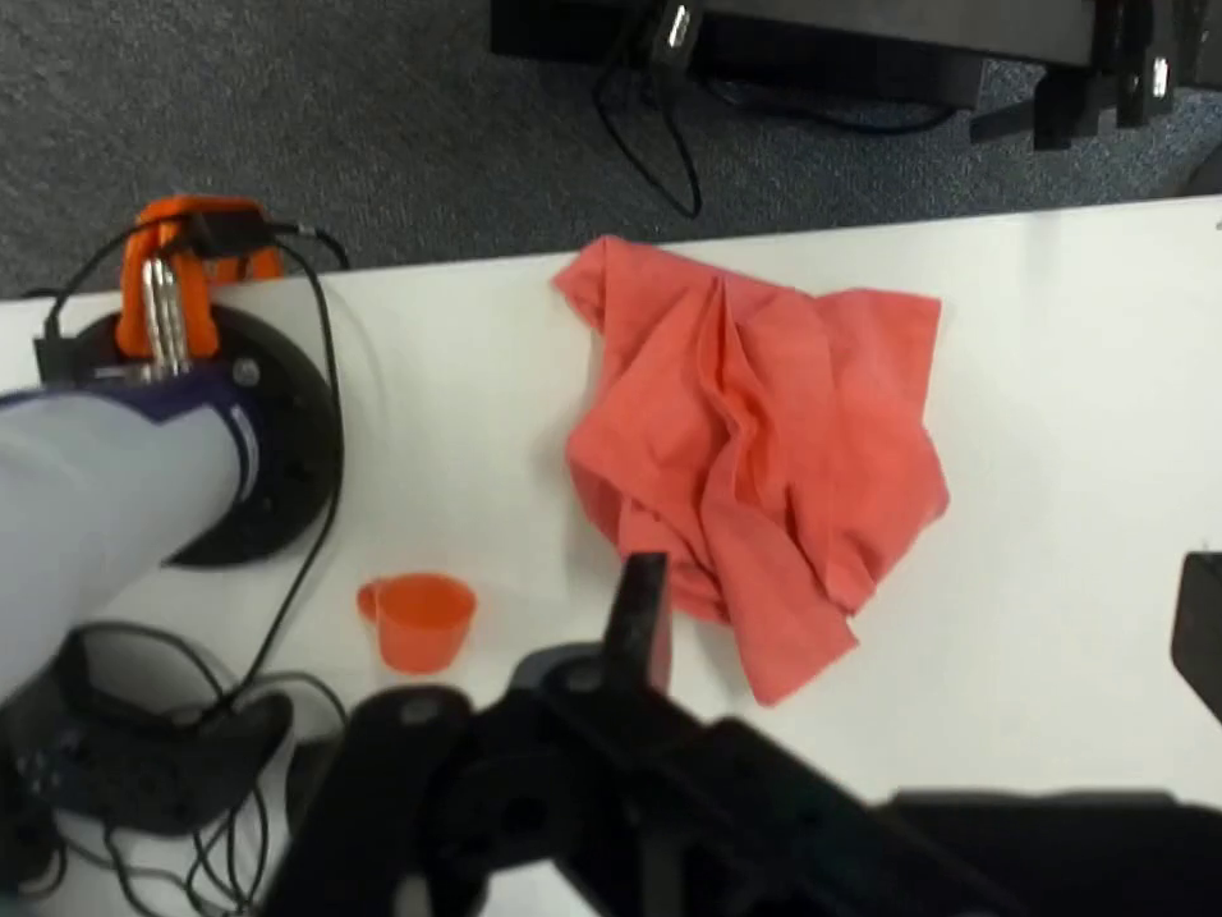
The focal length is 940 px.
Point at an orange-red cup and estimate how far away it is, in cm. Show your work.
Pixel: (423, 622)
Endpoints: (368, 624), (471, 624)
Apparent span = 471 − 368 = 103 px
Real span ≈ 6.1 cm
Distance from the camera = focal length × real span ÷ apparent span = 940 × 6.1 ÷ 103 = 55.7 cm
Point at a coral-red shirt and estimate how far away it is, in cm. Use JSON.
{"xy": [771, 423], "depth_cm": 48.7}
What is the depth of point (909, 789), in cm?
66.2
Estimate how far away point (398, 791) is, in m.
0.09
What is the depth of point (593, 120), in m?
1.28
